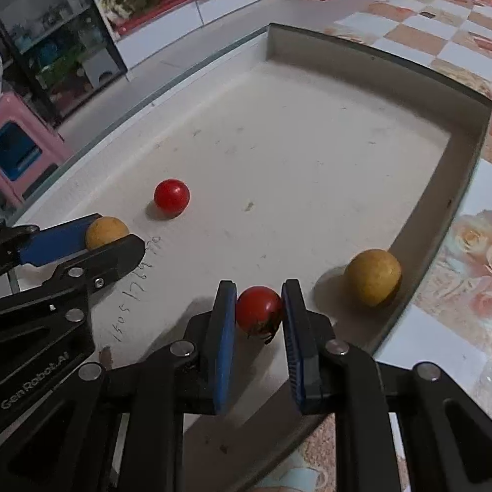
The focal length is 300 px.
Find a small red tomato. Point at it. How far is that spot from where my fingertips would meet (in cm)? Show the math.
Where the fingertips would meet: pixel (259, 298), depth ≈ 12.9 cm
Small red tomato: pixel (172, 194), depth ≈ 16.0 cm
Ahead = object depth - fingertip depth = 16.0 - 12.9 = 3.1 cm
Right of the fingertips ≈ -4.7 cm
Down from the fingertips ≈ -4.7 cm
Straight-line distance = √(ahead² + right² + down²) = √(3.1² + (-4.7)² + (-4.7)²) = 7.3 cm
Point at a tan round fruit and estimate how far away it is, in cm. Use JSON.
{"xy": [372, 274], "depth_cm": 11.3}
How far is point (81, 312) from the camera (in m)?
0.091
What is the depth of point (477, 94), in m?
0.157
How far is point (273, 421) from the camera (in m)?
0.105
